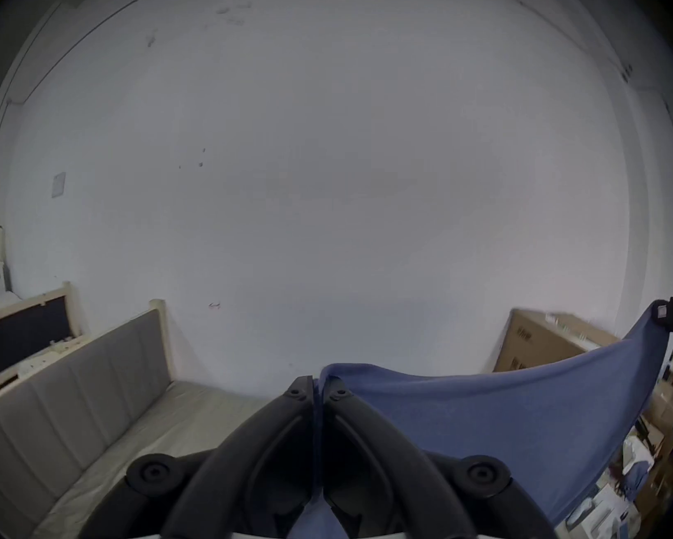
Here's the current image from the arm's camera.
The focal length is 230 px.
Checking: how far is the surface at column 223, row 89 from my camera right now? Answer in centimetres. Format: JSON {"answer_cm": 71.3}
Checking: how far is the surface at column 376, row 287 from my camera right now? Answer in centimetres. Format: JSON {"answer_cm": 84.0}
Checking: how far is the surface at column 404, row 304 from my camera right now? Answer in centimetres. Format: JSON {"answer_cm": 85.0}
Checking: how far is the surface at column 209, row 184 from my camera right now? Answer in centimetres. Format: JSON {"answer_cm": 78.1}
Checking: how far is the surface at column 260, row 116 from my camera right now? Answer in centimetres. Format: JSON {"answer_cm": 74.1}
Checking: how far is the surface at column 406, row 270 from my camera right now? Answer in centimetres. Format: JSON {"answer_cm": 83.2}
